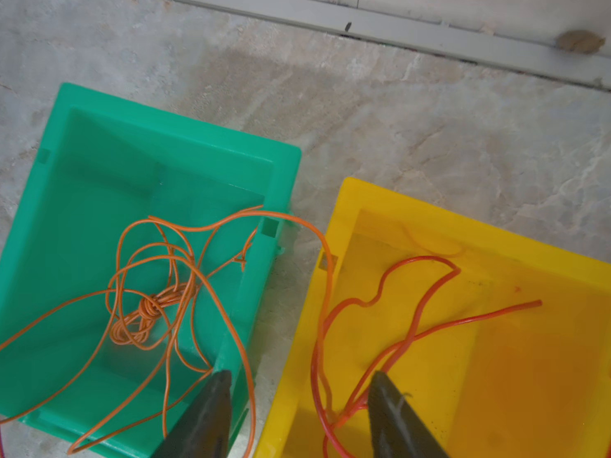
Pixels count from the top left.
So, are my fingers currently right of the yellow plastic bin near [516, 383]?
No

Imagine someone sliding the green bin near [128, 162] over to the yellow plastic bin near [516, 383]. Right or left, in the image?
right

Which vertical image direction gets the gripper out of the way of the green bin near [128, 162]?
down

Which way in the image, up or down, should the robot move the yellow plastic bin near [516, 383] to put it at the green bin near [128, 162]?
up

